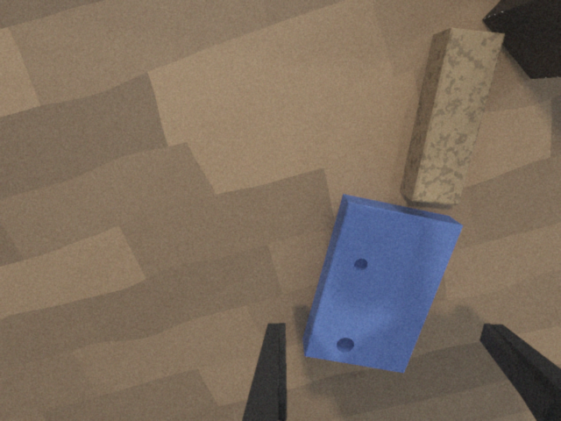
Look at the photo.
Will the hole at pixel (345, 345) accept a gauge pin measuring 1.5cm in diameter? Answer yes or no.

No

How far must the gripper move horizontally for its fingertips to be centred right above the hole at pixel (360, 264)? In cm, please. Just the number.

1.0

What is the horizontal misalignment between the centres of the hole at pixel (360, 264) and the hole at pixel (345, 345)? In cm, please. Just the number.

4.3

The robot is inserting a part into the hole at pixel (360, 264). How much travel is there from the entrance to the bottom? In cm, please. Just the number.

0.4

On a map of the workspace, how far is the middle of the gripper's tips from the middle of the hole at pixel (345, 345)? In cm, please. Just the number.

3.3

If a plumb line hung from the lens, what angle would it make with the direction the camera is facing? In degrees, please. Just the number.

18

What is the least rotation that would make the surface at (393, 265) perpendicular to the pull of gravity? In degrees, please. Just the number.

0

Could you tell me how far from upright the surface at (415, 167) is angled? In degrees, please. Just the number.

1

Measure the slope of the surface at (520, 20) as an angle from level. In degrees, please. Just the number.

90

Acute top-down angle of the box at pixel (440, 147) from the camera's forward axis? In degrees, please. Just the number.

7

